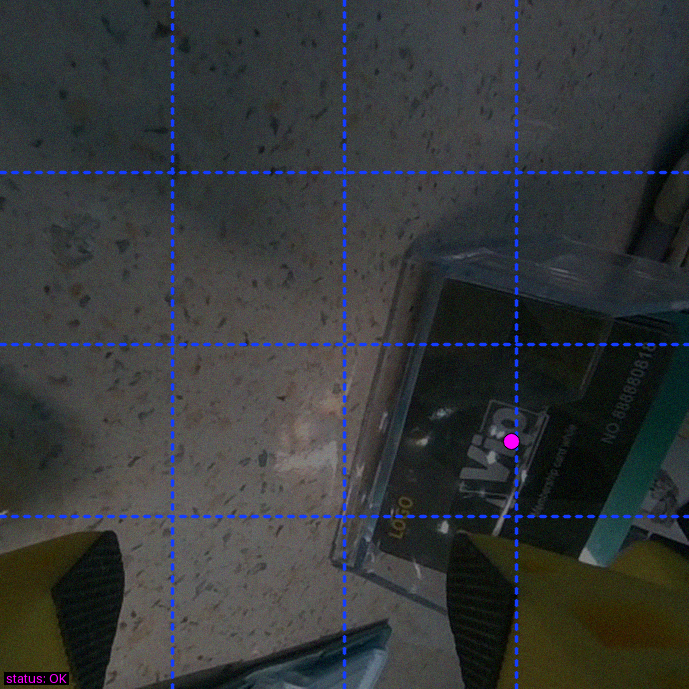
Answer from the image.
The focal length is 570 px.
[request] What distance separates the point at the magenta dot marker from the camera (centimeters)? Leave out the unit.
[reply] 14.8
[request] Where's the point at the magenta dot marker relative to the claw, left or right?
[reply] right
